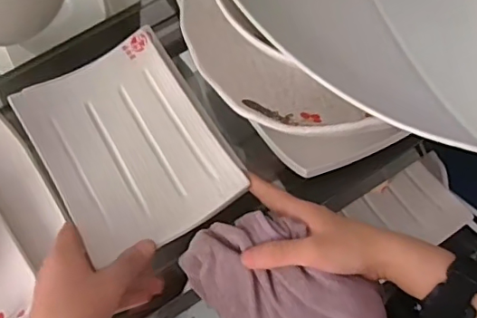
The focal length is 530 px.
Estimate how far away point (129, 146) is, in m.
0.47
